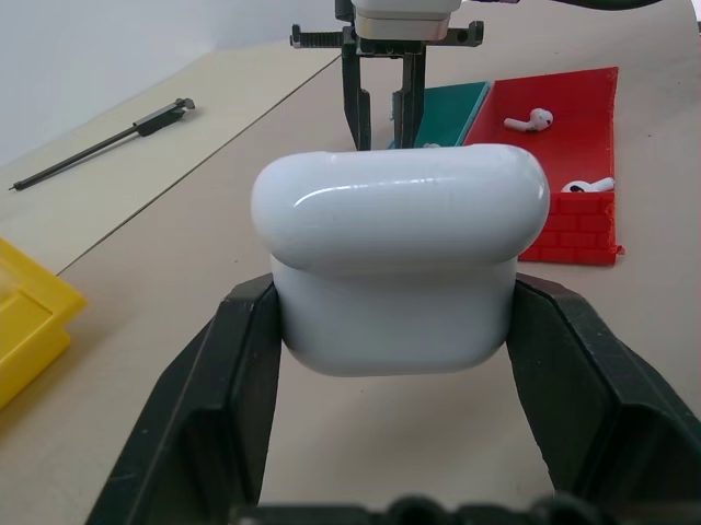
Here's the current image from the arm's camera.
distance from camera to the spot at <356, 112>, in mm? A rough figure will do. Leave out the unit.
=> 279
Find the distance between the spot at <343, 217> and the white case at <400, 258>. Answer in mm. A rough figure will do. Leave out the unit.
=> 12
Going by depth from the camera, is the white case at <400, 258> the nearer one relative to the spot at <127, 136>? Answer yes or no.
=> yes
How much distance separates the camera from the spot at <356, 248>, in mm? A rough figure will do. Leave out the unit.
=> 71
